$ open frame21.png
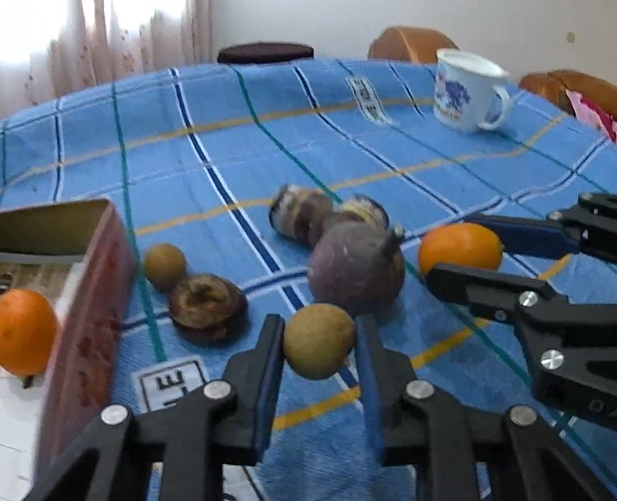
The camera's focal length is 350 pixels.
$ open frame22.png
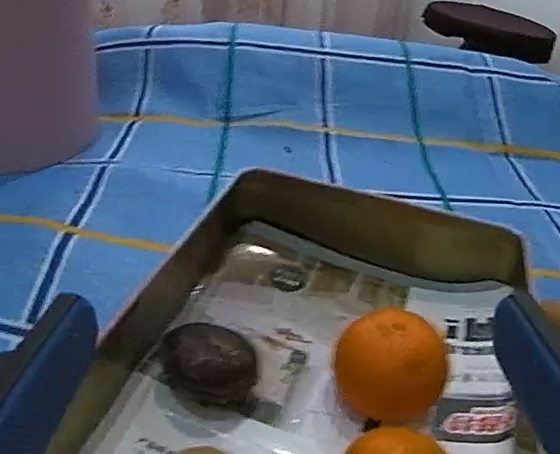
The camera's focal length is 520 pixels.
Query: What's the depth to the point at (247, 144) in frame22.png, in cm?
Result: The point at (247, 144) in frame22.png has a depth from the camera of 38 centimeters.
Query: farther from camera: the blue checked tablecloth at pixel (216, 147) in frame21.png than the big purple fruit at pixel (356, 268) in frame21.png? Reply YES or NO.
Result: YES
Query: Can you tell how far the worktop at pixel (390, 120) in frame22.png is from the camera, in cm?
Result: Looking through the camera, the worktop at pixel (390, 120) in frame22.png is about 41 centimeters away.
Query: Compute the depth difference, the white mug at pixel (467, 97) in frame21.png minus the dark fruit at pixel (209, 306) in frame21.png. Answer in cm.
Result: Measured from the camera, the white mug at pixel (467, 97) in frame21.png sits behind the dark fruit at pixel (209, 306) in frame21.png by 22 centimeters.
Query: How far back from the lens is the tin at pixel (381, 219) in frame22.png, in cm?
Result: The camera sees the tin at pixel (381, 219) in frame22.png at a depth of 25 centimeters.
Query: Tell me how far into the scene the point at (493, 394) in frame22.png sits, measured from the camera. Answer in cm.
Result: The distance from the camera to the point at (493, 394) in frame22.png is 20 centimeters.
